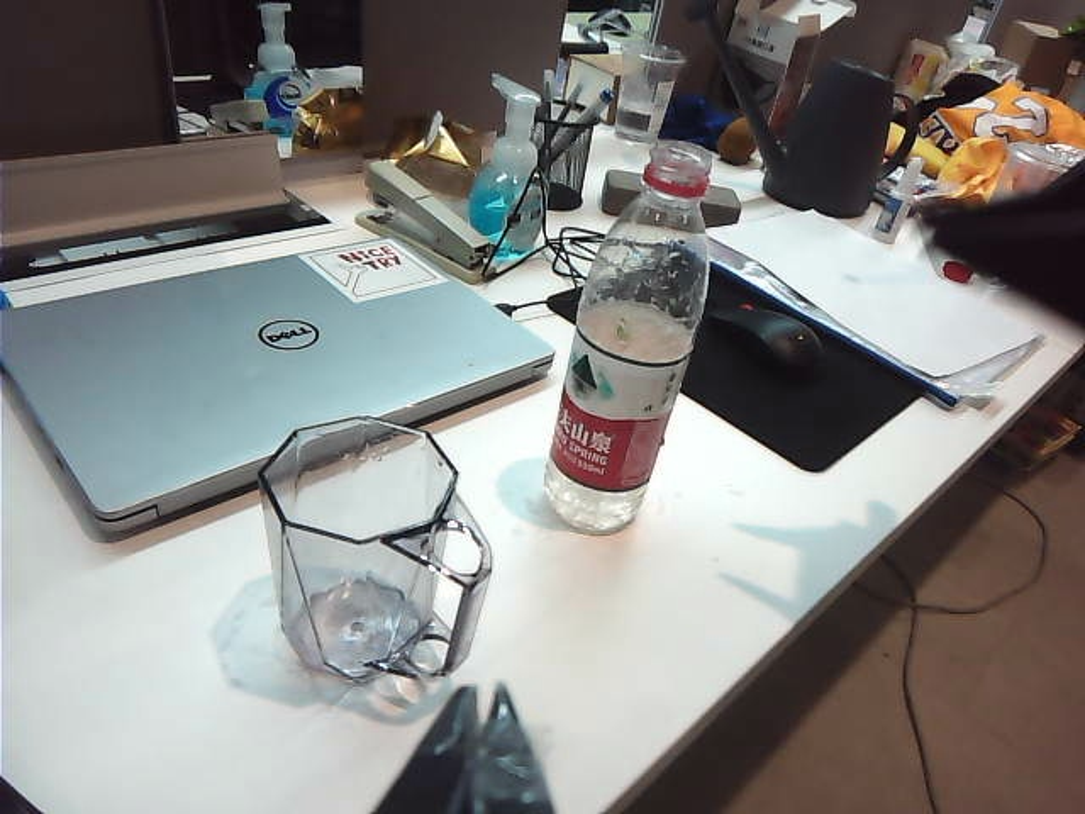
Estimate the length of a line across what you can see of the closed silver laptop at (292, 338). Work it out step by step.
Actual size ≈ 31.6 cm
Endpoints: (42, 434), (447, 279)
Size in the image = √((447 - 42)² + (434 - 279)²) = 434 px
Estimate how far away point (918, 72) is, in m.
1.387
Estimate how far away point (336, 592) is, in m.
0.318
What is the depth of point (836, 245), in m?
0.915
